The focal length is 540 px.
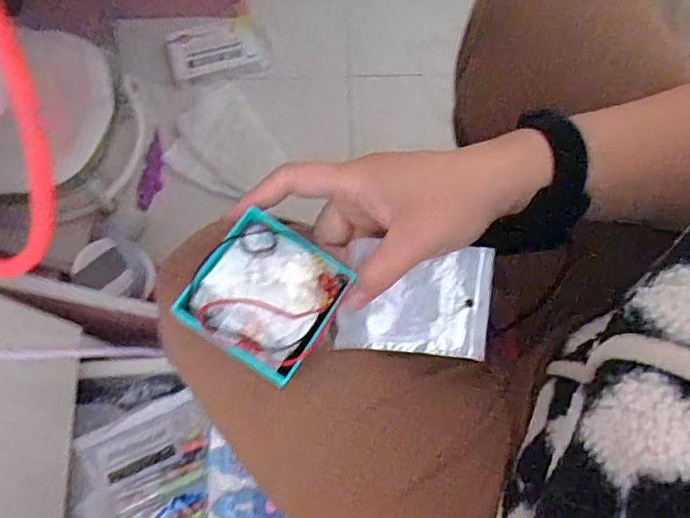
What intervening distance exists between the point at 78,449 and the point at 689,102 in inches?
22.55

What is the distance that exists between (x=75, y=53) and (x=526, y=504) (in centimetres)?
69.2

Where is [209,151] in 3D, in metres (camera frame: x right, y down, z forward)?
(-0.215, -0.172, 0.866)

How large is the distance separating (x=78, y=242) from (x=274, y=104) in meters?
0.38

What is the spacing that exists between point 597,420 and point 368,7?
1.05 m

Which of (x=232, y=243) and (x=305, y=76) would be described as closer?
(x=232, y=243)

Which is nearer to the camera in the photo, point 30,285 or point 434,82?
point 30,285

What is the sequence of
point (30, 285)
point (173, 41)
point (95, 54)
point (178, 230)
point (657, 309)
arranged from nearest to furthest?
point (657, 309) < point (30, 285) < point (95, 54) < point (178, 230) < point (173, 41)

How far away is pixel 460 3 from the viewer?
3.459ft

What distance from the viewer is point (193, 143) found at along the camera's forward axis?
86.7 cm

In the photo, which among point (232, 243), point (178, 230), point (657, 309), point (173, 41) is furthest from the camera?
point (173, 41)

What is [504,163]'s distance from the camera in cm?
30.7

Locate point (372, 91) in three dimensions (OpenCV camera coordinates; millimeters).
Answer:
(46, -283, 909)

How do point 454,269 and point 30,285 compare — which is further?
point 30,285

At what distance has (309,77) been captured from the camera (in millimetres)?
920

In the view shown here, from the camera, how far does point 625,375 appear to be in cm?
20.0

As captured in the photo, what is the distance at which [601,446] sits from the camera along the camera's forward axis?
0.656 ft

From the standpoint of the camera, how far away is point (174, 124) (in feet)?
2.84

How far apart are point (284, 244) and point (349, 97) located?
658 mm

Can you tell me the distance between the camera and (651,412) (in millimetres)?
184

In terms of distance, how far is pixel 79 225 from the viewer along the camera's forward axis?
0.76m

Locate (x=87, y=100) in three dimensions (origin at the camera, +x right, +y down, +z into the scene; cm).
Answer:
(-31.8, -19.6, 67.5)

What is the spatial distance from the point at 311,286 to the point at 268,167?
22.41 inches
